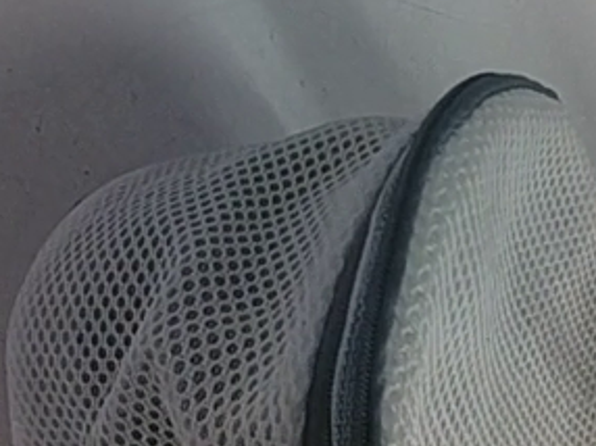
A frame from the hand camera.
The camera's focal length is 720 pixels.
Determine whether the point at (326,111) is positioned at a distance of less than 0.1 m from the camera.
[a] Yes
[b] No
[b]
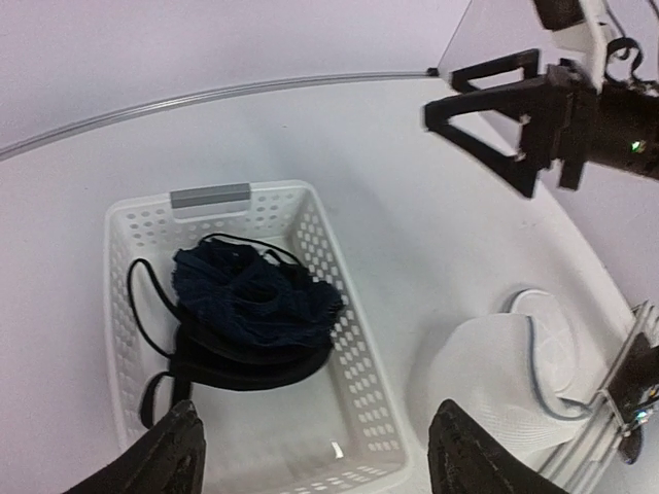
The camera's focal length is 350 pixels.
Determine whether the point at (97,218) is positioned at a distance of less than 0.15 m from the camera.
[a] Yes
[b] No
[b]
